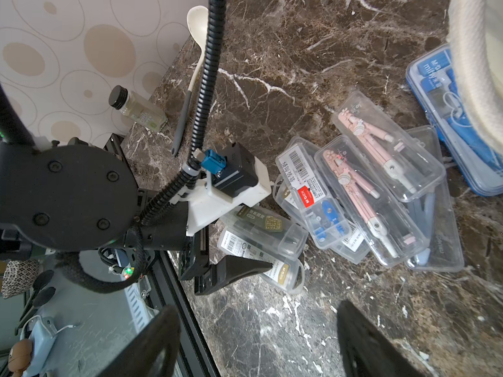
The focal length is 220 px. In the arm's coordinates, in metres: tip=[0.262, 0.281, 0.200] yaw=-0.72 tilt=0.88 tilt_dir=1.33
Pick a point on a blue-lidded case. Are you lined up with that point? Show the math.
Blue-lidded case: at (492, 174)
Spot straight below the gripper: (336, 281)
Error right in the picture ≈ 0.149 m
Error up in the picture ≈ 0.093 m
Picture right, in the arm's axes = (cos(yaw), sin(yaw)) = (cos(-0.72), sin(-0.72)) = (0.752, -0.659)
Picture up, in the arm's axes = (-sin(yaw), cos(yaw)) = (0.659, 0.752)
Move = error right × picture right + error up × picture up = 0.149 × (0.752, -0.659) + 0.093 × (0.659, 0.752) = (0.173, -0.028) m
New position = tip + move = (0.262, 0.281) + (0.173, -0.028) = (0.435, 0.253) m
Length of the move = √(0.173² + (-0.028)²) = 0.175 m
Lined up (within 0.02 m)? 0.175 ≥ 0.02, so no
